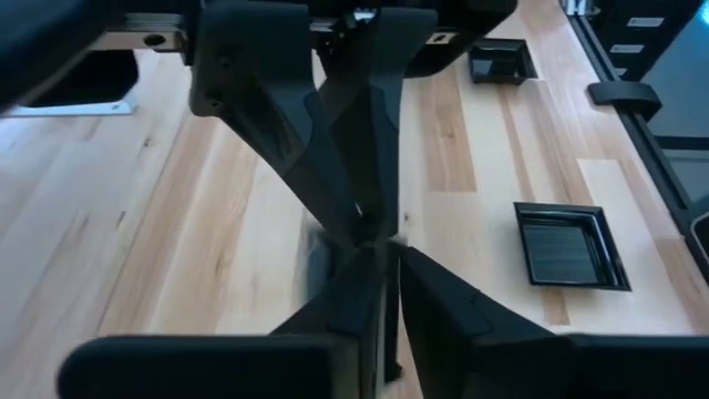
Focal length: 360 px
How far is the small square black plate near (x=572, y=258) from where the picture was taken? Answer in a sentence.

In camera coordinates, the small square black plate near (x=572, y=258) has a depth of 243 millimeters.

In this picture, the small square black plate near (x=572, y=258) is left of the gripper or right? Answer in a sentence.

The side of the gripper that the small square black plate near (x=572, y=258) is on is the right.

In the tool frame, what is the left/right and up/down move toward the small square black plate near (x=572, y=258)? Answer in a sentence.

The sideways and vertical offset from the gripper's axis to the small square black plate near (x=572, y=258) is 136 millimeters to the right and 63 millimeters down.

